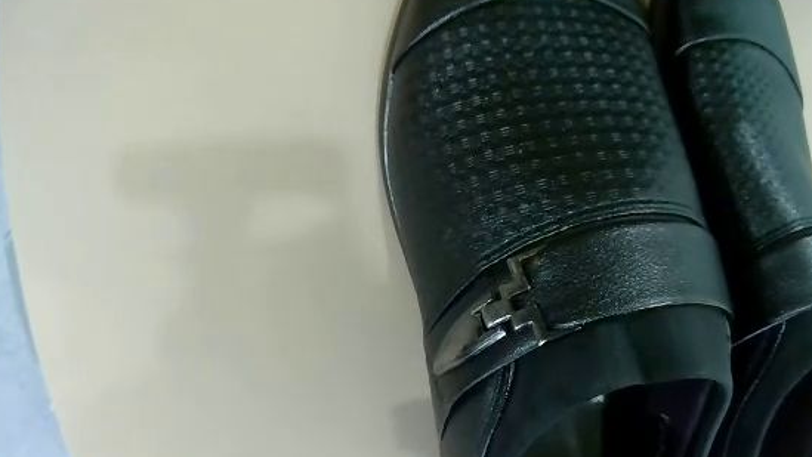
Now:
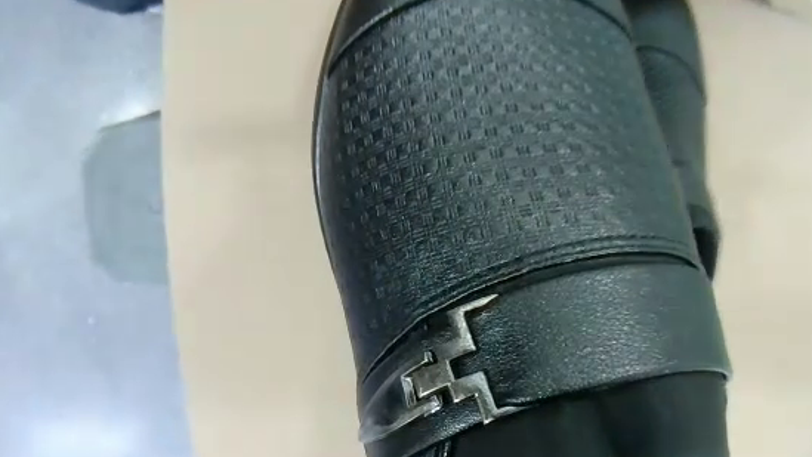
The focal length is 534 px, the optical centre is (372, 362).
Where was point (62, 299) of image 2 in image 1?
[20, 388]
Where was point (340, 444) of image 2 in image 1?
out of view
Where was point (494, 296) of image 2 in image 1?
moved
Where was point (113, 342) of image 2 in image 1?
hidden
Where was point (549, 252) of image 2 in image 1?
moved
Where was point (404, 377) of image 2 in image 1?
moved
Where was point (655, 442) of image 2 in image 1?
on the gripper
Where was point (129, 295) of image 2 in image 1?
hidden
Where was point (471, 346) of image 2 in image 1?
moved
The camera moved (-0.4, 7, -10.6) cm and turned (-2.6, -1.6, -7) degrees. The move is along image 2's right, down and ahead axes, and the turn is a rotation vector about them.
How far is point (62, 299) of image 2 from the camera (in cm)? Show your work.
In image 1: (20, 388)
Lens distortion: too large to triangulate
Estimated depth ≈ 116.1 cm
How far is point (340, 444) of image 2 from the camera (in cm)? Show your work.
In image 1: out of view, so can't triangulate
Estimated depth ≈ 37.1 cm
